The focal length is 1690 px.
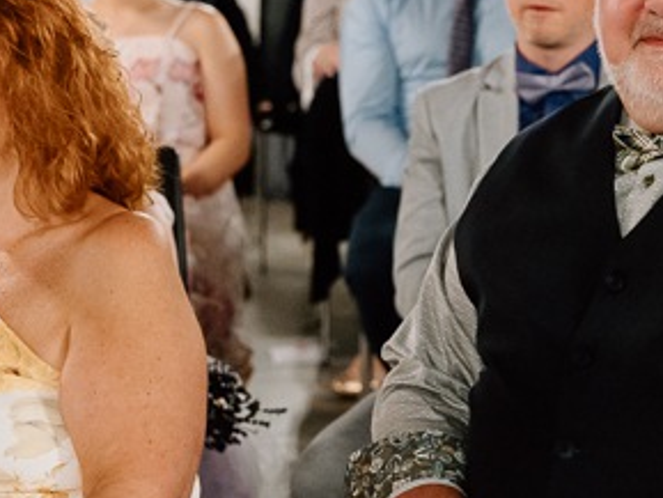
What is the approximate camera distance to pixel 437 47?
4197 mm

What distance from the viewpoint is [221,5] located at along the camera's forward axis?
6.20m

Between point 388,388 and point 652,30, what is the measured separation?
560 mm

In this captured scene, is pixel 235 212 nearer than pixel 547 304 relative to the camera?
No

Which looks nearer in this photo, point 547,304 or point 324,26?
point 547,304

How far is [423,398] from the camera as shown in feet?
6.83

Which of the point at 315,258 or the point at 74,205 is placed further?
the point at 315,258

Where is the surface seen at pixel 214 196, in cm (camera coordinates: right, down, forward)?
(-30, -13, 435)

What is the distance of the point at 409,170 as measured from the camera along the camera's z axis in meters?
3.21

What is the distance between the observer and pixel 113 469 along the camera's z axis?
187 cm

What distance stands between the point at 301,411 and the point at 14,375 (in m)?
2.54

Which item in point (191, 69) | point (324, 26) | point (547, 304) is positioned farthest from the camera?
point (324, 26)

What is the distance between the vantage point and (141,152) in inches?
81.6

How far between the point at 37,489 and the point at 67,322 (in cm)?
19

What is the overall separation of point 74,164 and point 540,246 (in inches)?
21.7

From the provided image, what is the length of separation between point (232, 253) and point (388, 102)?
1.85ft

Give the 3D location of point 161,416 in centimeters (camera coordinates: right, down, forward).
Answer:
(-19, 18, 188)

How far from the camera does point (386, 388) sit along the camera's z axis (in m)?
2.13

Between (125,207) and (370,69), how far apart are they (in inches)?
89.9

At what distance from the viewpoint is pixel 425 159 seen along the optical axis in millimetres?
3200

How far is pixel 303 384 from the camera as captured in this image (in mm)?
4686

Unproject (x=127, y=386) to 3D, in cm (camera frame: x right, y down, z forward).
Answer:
(-22, 15, 187)

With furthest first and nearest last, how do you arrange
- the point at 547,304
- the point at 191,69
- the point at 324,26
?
the point at 324,26
the point at 191,69
the point at 547,304
